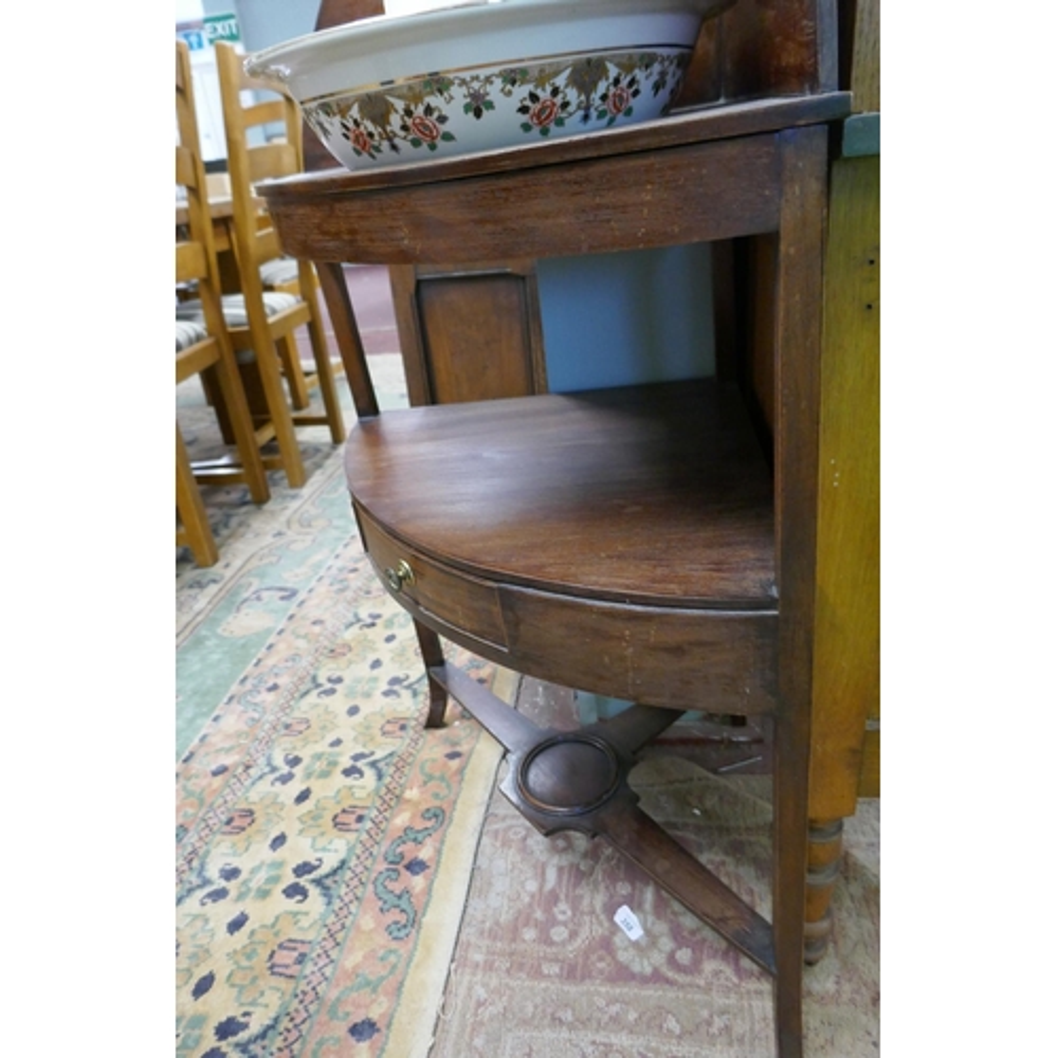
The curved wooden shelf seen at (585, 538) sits 36.2 inches from the camera.
